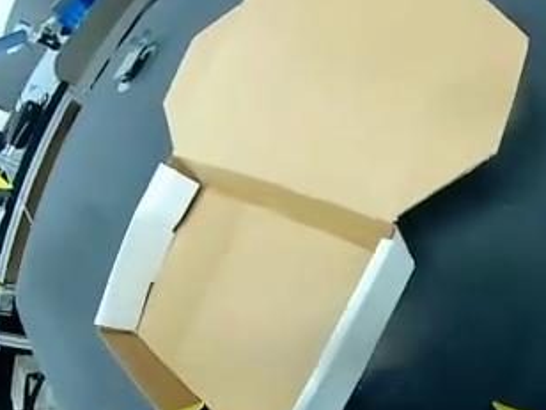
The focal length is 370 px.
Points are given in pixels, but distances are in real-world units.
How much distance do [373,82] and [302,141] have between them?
0.158 feet

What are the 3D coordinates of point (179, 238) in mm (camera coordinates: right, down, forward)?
(-76, 25, 298)

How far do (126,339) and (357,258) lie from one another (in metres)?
0.197

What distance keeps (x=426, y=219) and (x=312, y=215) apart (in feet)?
0.206

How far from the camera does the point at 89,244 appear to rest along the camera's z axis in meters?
0.413

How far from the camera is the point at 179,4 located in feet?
1.947

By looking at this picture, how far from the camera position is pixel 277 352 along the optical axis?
0.672 feet

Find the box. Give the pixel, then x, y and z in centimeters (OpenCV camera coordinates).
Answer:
[261, 300], at (-0.8, 5.8, 22.6)

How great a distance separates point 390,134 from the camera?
164 millimetres

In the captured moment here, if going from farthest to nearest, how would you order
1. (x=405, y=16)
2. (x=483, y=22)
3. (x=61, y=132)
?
1. (x=61, y=132)
2. (x=405, y=16)
3. (x=483, y=22)

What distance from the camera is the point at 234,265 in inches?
9.88

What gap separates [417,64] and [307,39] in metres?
0.080

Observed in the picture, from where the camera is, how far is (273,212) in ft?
0.816

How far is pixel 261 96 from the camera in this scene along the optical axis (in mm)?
229

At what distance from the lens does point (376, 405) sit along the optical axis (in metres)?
0.160

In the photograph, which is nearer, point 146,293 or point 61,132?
point 146,293

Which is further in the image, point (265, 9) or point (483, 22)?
point (265, 9)

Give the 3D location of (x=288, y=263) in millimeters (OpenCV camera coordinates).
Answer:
(9, 35, 225)
